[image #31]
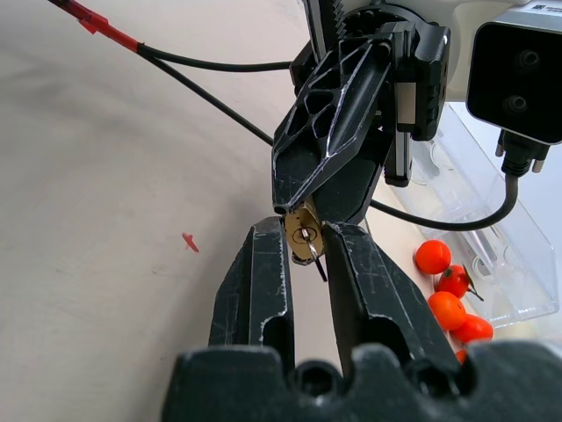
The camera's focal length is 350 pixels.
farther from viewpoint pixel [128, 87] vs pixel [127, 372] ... pixel [128, 87]
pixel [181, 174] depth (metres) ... 0.251
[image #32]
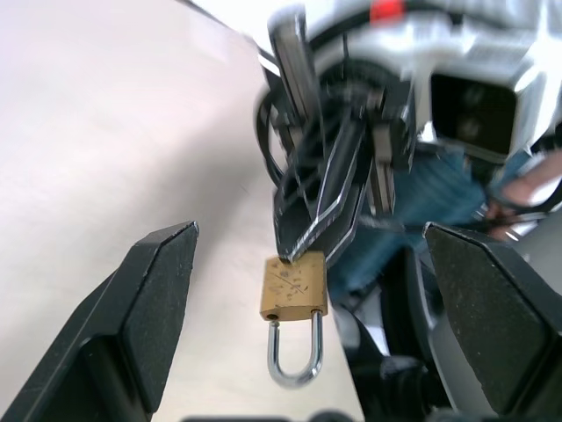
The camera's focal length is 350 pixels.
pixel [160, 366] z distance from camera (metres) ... 0.073
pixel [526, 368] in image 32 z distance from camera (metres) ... 0.064
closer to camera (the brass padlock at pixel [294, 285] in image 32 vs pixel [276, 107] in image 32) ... brass padlock at pixel [294, 285] in image 32
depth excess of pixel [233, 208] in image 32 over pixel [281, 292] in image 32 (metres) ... 0.191
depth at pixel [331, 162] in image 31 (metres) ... 0.105
